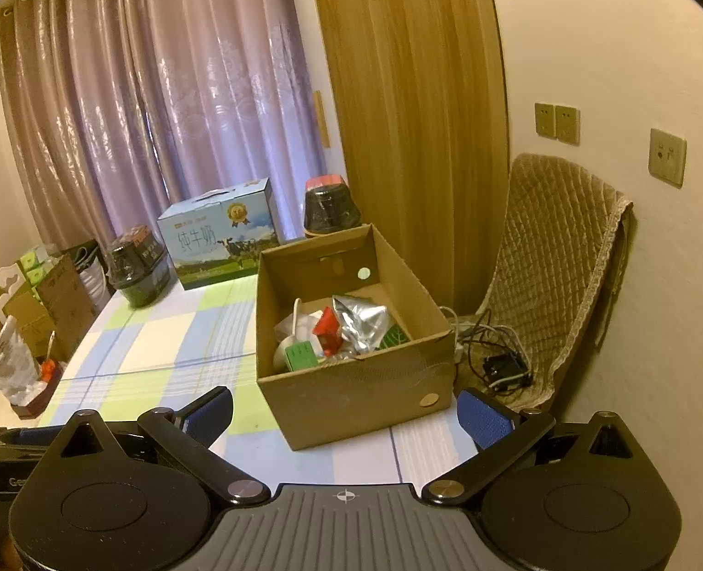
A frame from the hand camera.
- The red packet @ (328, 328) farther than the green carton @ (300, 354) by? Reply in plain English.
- Around 10.5 cm deeper.
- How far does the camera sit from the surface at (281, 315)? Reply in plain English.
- About 64.3 cm.
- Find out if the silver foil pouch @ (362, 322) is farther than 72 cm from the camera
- No
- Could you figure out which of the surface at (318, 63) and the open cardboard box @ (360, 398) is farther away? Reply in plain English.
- The surface at (318, 63) sits farther back.
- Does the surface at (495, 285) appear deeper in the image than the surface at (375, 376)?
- Yes
